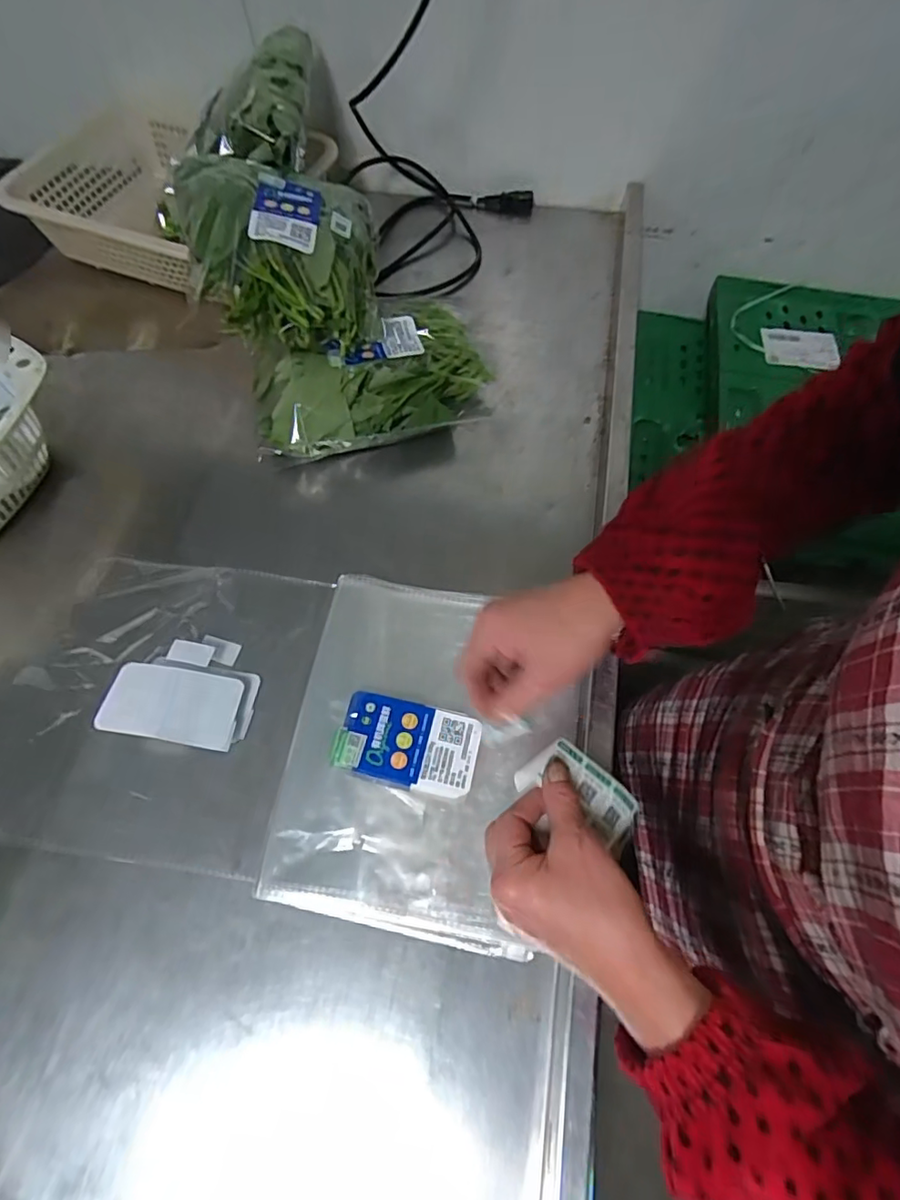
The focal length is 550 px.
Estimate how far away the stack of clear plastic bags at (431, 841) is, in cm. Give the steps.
Edges: (465, 594), (390, 932)
Physical size ≈ 27.3 cm
Size in pixels = √((465 - 390)² + (932 - 594)²) = 346 px
Distance from the camera = focal length × physical size / size in pixels = 550 × 27.3 / 346 = 43.4 cm
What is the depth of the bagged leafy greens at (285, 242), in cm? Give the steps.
Edges: (178, 231), (375, 232)
Physical size ≈ 19.9 cm
Size in pixels = √((375 - 178)² + (232 - 231)²) = 197 px
Distance from the camera = focal length × physical size / size in pixels = 550 × 19.9 / 197 = 55.6 cm
